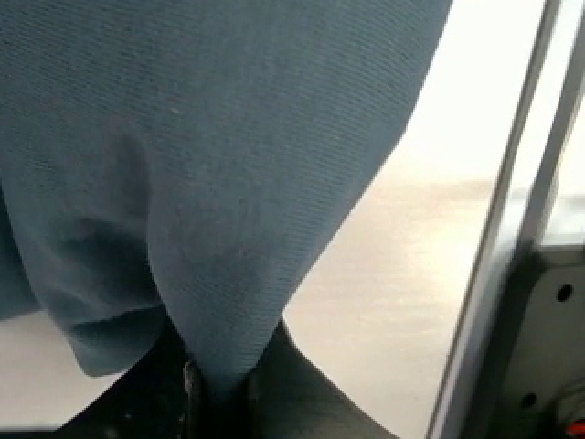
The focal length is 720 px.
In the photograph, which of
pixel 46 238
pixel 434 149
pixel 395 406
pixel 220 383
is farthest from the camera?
pixel 395 406

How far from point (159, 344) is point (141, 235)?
2.7cm

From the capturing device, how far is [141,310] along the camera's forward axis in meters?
0.15

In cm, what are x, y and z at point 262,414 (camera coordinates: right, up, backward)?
(-0.4, -2.3, -8.5)

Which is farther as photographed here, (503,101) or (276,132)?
(503,101)

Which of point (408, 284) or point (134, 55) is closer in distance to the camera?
point (134, 55)

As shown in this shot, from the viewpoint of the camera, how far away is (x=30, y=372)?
0.17 m

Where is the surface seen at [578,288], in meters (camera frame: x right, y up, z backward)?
(0.090, -0.022, -0.233)

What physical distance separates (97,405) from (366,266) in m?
0.13

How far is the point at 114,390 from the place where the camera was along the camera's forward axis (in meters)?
0.09

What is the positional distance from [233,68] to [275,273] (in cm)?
3.1

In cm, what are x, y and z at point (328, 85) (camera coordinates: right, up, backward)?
(0.5, 2.0, -10.6)

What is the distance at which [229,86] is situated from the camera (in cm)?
10.3

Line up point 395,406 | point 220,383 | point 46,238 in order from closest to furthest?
point 220,383
point 46,238
point 395,406

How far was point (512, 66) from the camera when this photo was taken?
0.20 metres

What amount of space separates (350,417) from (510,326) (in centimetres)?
15.7

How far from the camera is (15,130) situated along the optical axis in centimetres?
12.3

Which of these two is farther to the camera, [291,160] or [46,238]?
[46,238]

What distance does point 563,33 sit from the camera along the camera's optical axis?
20.4 cm

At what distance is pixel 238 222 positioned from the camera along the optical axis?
10.6 cm

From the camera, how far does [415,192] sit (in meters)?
0.20

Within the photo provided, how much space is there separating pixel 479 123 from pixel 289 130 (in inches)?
4.44

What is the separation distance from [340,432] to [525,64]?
0.502 feet
